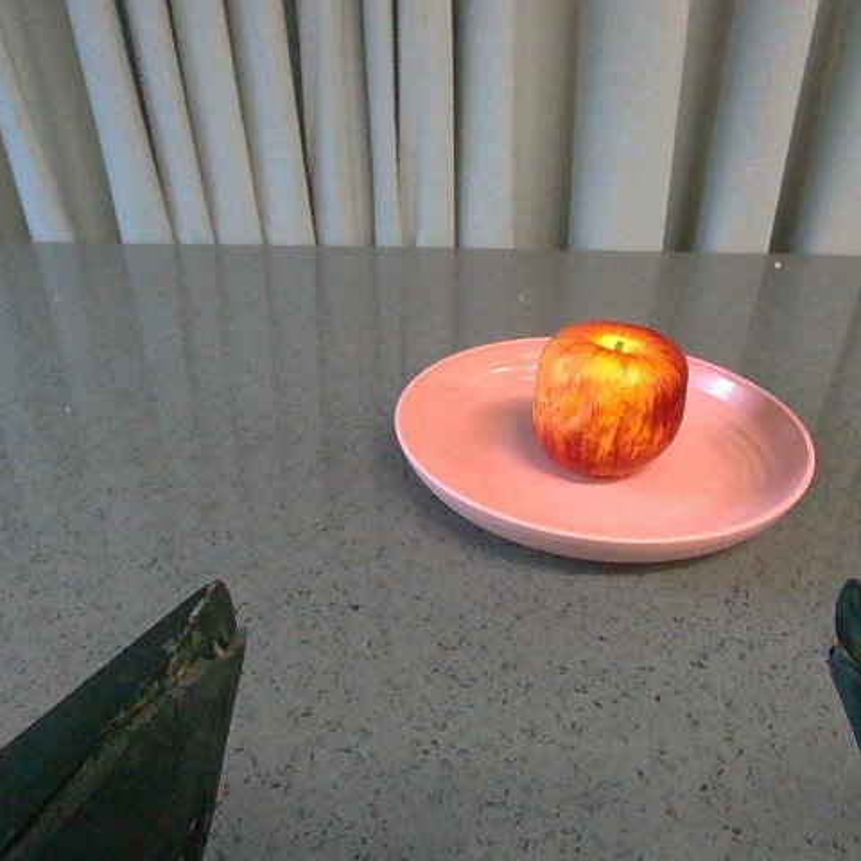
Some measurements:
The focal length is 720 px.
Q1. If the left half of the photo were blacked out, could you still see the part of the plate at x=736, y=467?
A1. Yes.

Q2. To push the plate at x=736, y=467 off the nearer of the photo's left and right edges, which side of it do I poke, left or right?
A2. Left.

